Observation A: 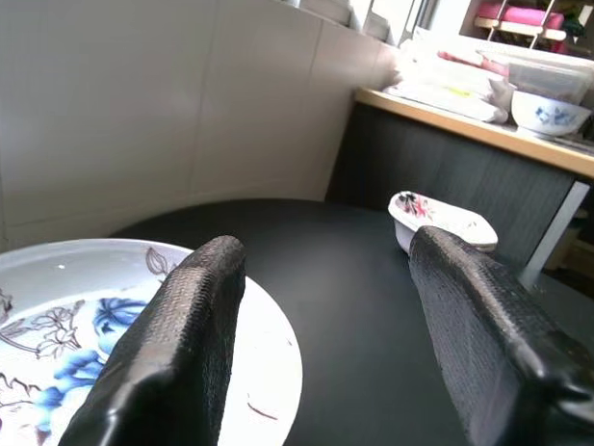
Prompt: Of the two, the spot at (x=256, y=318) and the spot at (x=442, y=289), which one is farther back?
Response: The spot at (x=256, y=318)

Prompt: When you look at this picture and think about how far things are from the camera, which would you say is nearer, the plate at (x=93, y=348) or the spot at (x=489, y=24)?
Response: The plate at (x=93, y=348)

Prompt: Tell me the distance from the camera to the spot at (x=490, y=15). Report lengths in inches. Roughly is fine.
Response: 45 inches

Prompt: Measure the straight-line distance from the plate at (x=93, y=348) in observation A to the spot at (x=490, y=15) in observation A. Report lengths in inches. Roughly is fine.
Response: 53 inches

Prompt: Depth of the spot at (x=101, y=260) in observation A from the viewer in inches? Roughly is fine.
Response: 11 inches

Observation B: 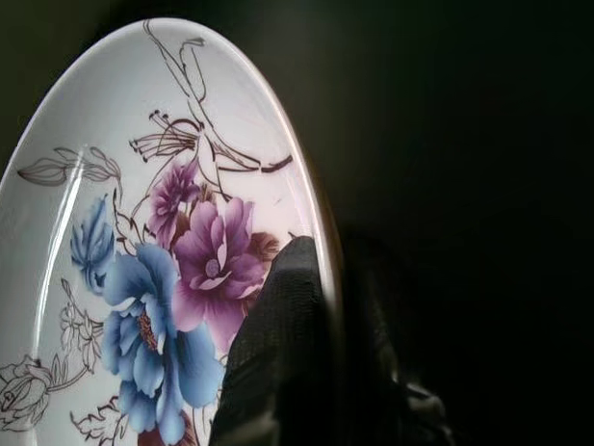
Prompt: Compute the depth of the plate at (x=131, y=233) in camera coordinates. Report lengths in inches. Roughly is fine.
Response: 7 inches

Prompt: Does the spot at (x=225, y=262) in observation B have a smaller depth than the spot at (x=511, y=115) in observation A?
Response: Yes

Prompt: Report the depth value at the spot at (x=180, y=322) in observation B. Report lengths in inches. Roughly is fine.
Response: 5 inches

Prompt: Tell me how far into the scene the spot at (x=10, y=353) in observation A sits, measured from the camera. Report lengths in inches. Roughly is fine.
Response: 8 inches

